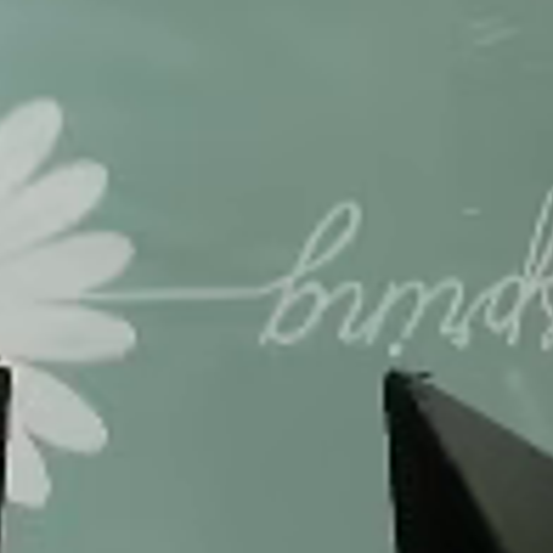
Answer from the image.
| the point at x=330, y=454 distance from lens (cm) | 35.3 |
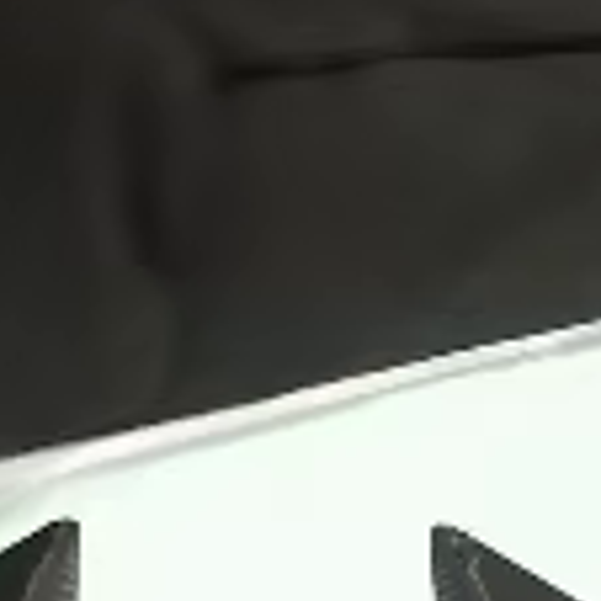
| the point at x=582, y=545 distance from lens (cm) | 43.4 |
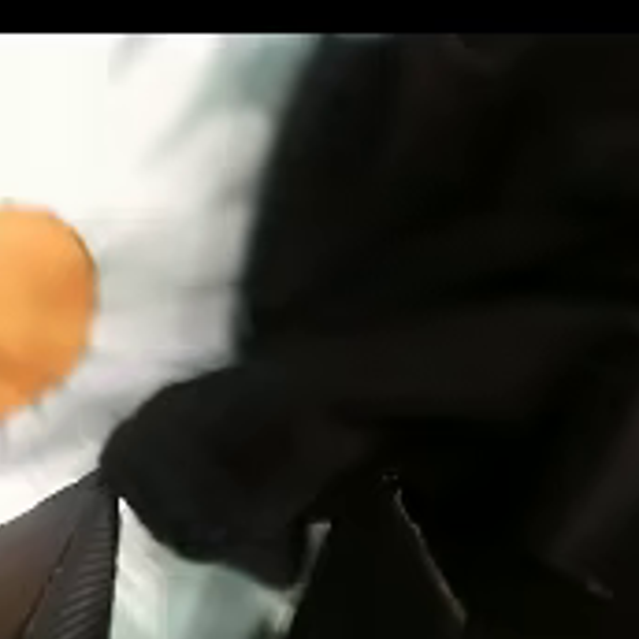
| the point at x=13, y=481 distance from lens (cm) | 16.1 |
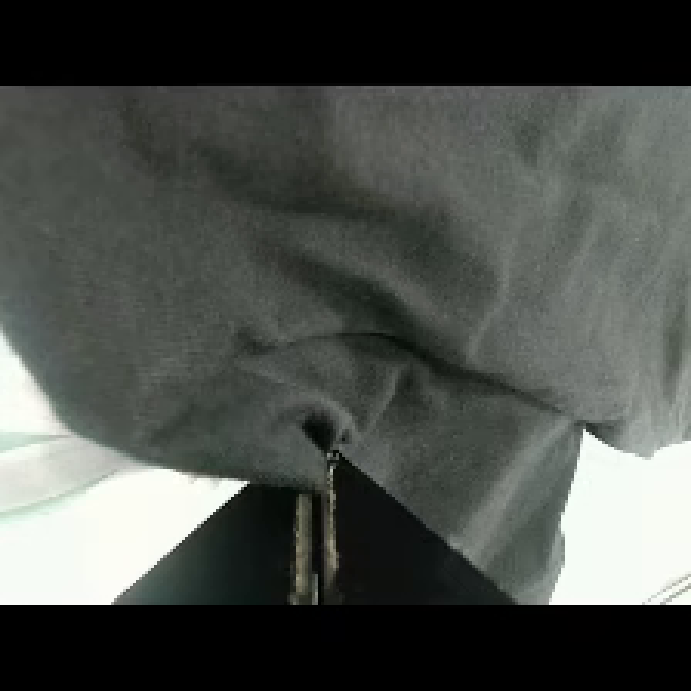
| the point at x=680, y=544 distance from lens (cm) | 39.6 |
